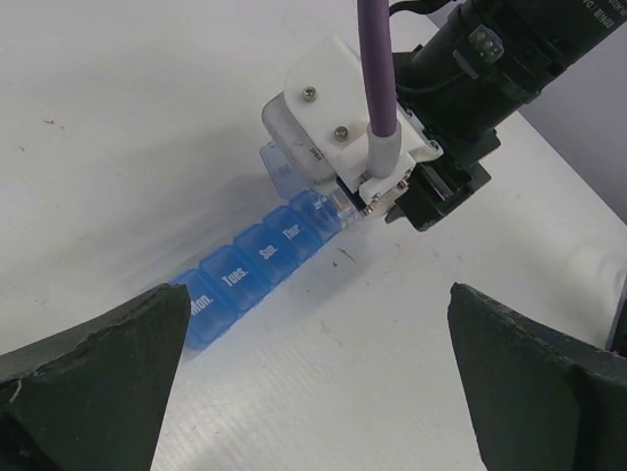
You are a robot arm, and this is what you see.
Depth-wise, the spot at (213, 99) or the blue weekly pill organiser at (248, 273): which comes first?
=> Between the spot at (213, 99) and the blue weekly pill organiser at (248, 273), the lens is nearest to the blue weekly pill organiser at (248, 273).
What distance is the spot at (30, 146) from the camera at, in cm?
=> The distance from the camera to the spot at (30, 146) is 26.5 cm.
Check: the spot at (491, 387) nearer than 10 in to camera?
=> Yes
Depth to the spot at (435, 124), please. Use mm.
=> In this image, the depth of the spot at (435, 124) is roughly 225 mm.
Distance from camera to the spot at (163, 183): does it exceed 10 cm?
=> Yes
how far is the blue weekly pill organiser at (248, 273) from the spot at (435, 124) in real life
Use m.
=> Between the spot at (435, 124) and the blue weekly pill organiser at (248, 273), the distance is 0.131 m.
